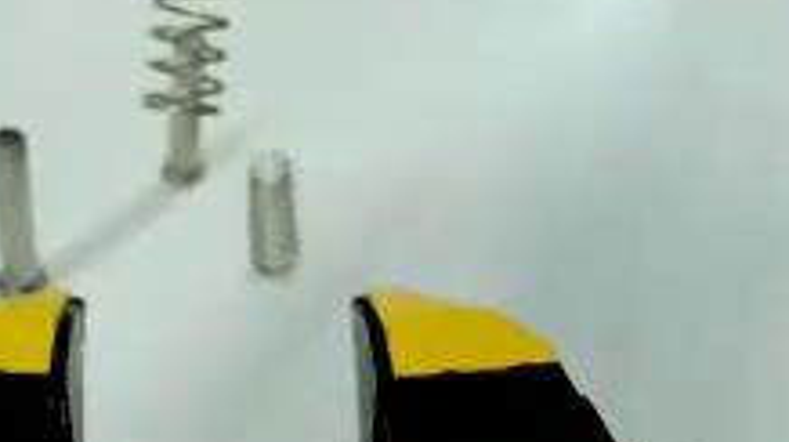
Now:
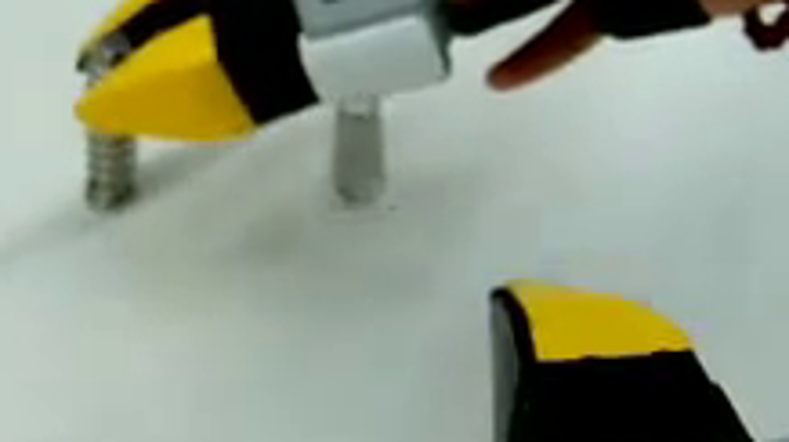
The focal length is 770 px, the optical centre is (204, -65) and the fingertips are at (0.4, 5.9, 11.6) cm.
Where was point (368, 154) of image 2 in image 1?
[282, 226]
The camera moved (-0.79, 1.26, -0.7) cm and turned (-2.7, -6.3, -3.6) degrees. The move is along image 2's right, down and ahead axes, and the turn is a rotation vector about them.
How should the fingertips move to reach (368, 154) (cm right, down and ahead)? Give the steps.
In image 1: (282, 226)
Lens distortion: too large to triangulate
Estimated depth ≈ 25.0 cm
Right of the camera ≈ 5.6 cm
Down from the camera ≈ 7.4 cm
From the fingertips = (right, down, depth) − fingertips = (5.6, 7.4, 25.0) − (0.4, 5.9, 11.6) = (5.2, 1.5, 13.4) cm
Between the fingers? no
